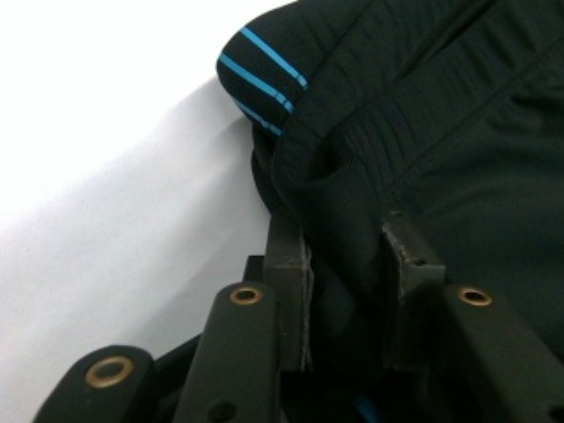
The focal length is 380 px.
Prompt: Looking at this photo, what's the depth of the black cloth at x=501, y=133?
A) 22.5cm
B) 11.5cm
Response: B

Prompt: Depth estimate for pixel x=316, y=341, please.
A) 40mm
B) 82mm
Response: B

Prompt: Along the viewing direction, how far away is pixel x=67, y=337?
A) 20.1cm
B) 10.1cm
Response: B

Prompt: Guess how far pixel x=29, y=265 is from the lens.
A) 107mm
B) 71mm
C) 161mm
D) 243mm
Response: A

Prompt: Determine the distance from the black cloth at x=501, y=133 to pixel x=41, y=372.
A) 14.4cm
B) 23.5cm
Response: A

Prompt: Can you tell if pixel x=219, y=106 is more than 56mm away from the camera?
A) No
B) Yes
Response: B

